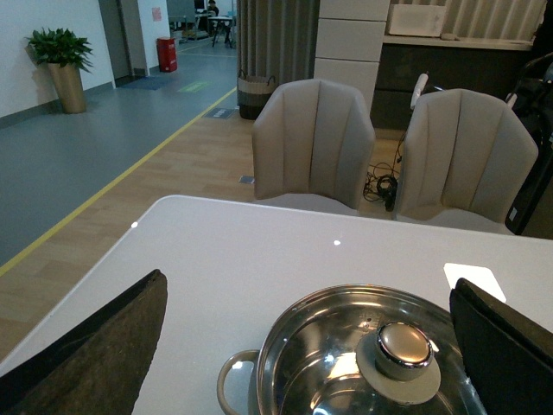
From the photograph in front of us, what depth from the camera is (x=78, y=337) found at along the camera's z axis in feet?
0.229

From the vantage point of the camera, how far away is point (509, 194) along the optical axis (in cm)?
133.9

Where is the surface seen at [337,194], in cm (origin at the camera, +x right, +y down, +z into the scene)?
(26.3, -7.5, 147.4)

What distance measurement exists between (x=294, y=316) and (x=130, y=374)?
0.302 m

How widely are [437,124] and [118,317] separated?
1.467m

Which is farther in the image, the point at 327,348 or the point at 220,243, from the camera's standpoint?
the point at 220,243

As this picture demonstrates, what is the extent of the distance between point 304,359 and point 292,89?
1142mm

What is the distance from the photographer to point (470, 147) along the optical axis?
4.464 feet

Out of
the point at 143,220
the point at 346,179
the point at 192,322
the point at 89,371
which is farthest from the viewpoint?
the point at 346,179

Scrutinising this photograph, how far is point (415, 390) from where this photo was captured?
26.8 centimetres

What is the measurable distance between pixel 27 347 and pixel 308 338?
0.401 meters

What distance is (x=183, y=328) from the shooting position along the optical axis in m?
0.524

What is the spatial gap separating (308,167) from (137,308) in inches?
56.16

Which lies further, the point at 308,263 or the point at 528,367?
the point at 308,263

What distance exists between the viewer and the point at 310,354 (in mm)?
386

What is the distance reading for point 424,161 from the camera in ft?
4.463

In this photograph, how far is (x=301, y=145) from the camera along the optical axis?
4.667 feet

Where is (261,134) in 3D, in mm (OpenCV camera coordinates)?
(-56, -303, 1339)

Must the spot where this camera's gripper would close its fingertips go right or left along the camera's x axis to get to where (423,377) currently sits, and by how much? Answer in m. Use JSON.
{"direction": "right", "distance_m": 0.110}

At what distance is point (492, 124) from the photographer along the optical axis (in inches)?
51.87

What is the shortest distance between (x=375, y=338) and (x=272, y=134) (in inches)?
45.53

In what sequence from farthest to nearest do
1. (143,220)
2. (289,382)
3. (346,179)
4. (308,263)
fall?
(346,179), (143,220), (308,263), (289,382)

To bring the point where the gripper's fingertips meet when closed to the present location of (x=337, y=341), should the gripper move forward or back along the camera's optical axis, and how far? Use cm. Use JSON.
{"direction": "forward", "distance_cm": 29.5}

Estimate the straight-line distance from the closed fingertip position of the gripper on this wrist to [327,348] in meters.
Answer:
0.326

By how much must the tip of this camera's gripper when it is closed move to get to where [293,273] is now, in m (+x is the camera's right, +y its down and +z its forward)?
(0.024, 0.092, 0.540)

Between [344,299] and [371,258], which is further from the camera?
[371,258]

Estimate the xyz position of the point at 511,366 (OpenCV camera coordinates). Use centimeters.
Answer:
(5.3, 3.5, 7.8)
